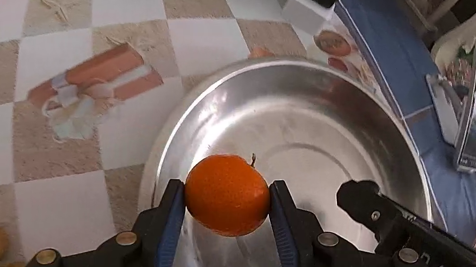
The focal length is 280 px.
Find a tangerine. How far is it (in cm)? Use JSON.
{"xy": [227, 198], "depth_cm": 10.7}
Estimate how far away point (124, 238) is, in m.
0.075
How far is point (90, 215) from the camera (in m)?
0.150
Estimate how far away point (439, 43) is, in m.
0.365
